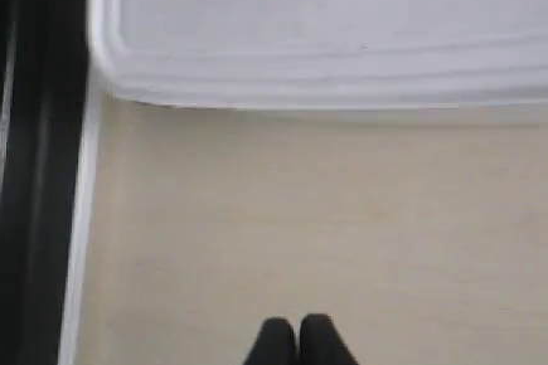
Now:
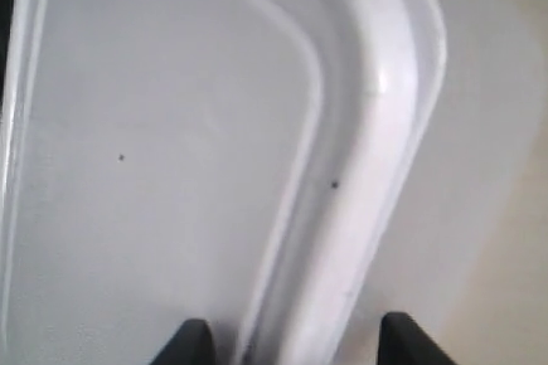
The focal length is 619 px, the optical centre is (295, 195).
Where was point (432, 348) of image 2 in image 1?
on the gripper
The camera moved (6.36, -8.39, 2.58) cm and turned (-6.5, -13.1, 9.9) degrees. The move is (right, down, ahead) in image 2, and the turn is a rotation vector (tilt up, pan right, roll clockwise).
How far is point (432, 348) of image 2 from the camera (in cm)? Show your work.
In image 1: it moves with the camera, so can't triangulate
Estimated depth ≈ 10.3 cm
